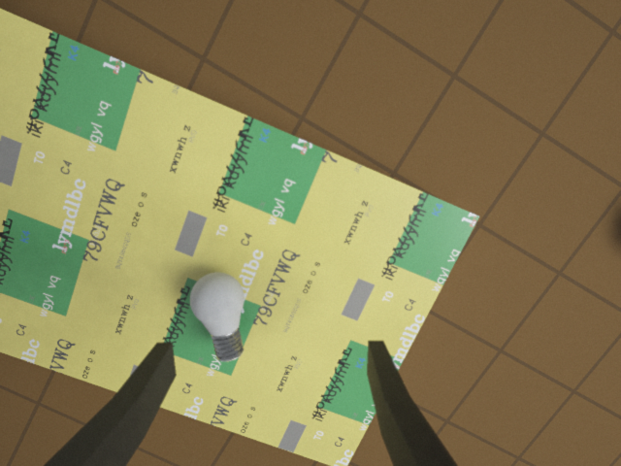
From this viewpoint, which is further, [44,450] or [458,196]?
[44,450]

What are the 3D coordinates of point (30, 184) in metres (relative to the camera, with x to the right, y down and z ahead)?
(-0.113, -0.019, 0.155)

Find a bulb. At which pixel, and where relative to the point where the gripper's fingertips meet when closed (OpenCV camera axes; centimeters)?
[220,313], offset (-2.1, -1.2, 1.5)

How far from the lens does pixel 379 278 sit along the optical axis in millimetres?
166

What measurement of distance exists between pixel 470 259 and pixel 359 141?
0.084 m

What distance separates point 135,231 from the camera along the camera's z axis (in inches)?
6.29

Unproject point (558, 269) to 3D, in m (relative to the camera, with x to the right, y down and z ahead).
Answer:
(0.130, 0.019, 0.202)

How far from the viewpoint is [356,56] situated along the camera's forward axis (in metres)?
0.177

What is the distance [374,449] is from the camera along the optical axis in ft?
0.744

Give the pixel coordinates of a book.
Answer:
[186,208]

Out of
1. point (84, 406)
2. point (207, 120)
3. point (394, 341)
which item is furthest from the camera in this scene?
point (84, 406)

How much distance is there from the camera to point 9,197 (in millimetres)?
156

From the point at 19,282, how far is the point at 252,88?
0.132 meters

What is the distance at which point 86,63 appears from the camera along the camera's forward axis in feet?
0.475

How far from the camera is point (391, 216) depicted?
0.160 meters

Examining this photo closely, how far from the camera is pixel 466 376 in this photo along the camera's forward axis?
21.6 centimetres

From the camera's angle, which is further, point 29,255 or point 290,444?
point 290,444

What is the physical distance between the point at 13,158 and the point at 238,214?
0.298 feet

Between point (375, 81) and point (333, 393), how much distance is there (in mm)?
147
